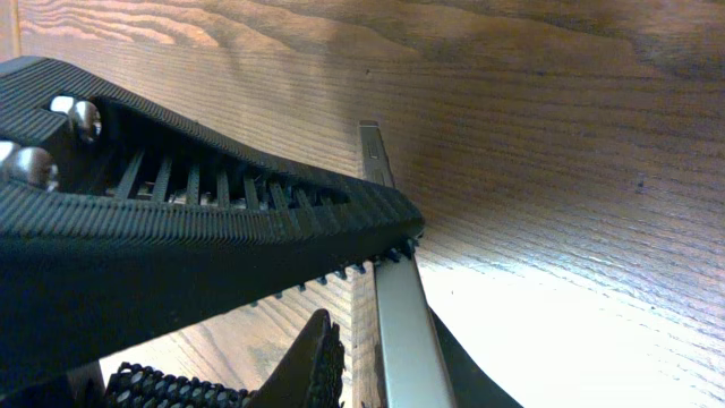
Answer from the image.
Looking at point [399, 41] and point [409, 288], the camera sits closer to point [409, 288].
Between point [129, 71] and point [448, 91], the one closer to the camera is point [448, 91].
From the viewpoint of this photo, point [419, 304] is 6.4 cm away.
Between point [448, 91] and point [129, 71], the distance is 31.7 cm.
